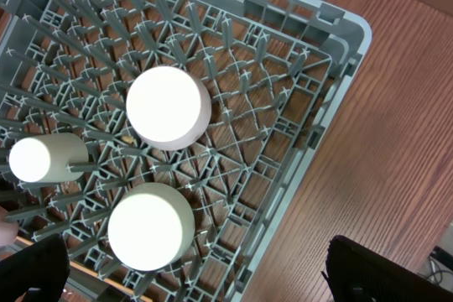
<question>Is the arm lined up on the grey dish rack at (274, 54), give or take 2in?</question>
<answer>No.</answer>
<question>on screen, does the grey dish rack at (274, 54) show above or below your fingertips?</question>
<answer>Above.</answer>
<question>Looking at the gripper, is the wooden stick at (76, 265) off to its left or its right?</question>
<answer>Left.</answer>
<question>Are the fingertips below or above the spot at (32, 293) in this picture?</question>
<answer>Above.</answer>
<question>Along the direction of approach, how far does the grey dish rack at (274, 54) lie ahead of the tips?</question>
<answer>About 14.6in.</answer>
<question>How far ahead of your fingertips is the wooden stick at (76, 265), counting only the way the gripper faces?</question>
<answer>About 9.2in.</answer>
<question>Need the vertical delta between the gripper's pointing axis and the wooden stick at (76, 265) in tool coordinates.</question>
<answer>Down 10.4in.</answer>
